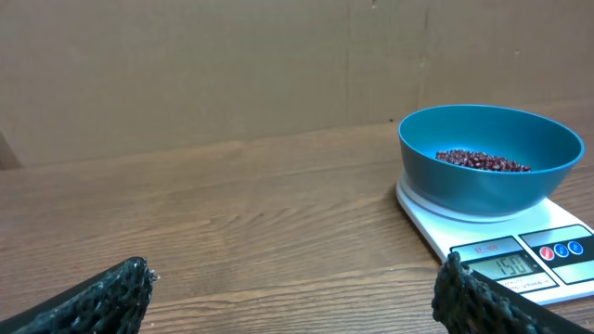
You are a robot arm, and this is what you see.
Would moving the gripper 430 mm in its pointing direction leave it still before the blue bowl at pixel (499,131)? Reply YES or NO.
NO

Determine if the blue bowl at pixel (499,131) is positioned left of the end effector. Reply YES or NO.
NO

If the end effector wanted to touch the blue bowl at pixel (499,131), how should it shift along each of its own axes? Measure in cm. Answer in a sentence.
In the end effector's own frame, reaching the blue bowl at pixel (499,131) takes a move of 25.1 cm right, 5.1 cm down and 28.5 cm forward.

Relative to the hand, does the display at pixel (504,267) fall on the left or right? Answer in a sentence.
Aligning the TCP with the display at pixel (504,267) requires a shift to the right.

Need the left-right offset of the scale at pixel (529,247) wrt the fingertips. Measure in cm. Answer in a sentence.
Centering the tool tip on the scale at pixel (529,247) calls for a sideways translation of 22.1 cm right.

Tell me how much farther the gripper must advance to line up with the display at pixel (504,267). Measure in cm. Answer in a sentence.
The approach-axis offset between the TCP and the display at pixel (504,267) is 13.3 cm.

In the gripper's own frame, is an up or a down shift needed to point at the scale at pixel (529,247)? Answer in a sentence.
For pointing at the scale at pixel (529,247), the required vertical shift in the end effector's frame is down.

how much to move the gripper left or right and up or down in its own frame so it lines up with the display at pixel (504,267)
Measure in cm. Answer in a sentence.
To center the display at pixel (504,267) on the tool axis, the gripper moves 18.7 cm right and 12.8 cm down.

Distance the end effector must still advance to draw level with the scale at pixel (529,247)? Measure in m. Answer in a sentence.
For the fingertips to be even with the scale at pixel (529,247), the arm must advance 0.152 m.

